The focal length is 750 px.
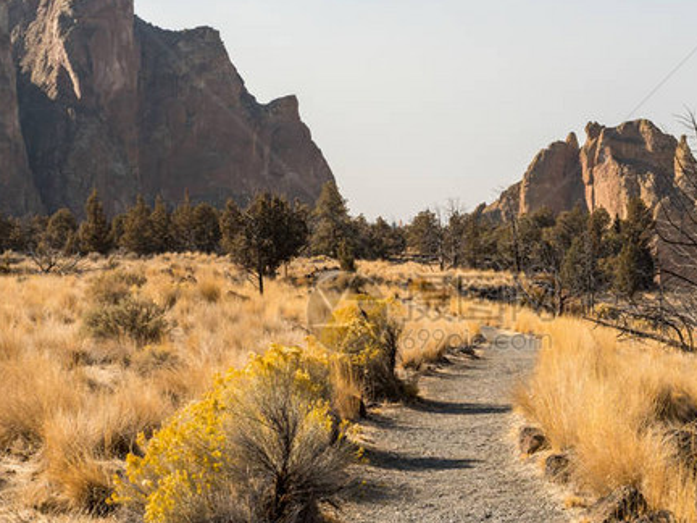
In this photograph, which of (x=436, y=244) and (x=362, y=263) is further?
(x=436, y=244)

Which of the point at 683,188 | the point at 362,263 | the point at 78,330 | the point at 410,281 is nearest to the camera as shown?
the point at 683,188

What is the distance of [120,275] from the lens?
78.3 feet

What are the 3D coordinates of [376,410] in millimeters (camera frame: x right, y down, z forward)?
(406, 2086, 10343)

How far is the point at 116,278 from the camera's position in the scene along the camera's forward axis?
73.2 ft

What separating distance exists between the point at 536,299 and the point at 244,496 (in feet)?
102

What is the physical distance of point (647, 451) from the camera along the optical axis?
5.62 metres

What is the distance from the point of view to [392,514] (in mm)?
5959

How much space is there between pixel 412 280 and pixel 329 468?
3443cm

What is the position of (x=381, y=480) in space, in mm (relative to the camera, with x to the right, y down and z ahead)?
(319, 2071, 6968)

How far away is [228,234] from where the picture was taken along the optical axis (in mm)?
47034

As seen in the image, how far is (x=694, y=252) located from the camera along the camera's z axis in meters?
11.1

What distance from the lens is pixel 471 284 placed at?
42.0 meters

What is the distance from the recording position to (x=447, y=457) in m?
7.86

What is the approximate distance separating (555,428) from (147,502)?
13.1ft

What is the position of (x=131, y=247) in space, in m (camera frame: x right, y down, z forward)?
(-15.07, -0.84, 55.04)

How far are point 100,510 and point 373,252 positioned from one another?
60.0 m

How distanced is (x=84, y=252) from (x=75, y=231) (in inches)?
296

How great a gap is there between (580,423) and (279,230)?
77.5ft

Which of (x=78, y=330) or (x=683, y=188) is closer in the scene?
(x=683, y=188)

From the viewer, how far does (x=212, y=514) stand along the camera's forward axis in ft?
16.4

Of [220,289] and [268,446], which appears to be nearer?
[268,446]

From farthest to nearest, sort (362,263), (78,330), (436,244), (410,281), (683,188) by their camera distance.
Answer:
(436,244), (362,263), (410,281), (78,330), (683,188)
